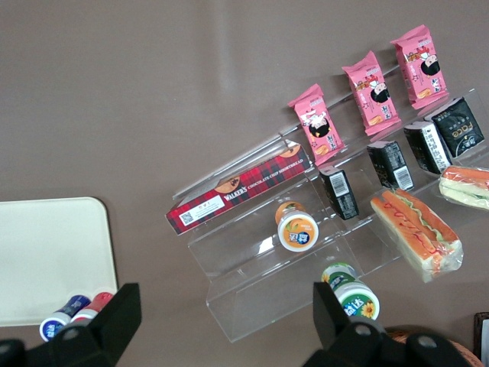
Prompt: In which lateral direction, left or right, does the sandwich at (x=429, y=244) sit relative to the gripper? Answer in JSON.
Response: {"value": "right"}

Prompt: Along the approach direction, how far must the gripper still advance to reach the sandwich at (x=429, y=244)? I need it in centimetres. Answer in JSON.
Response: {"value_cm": 17.3}

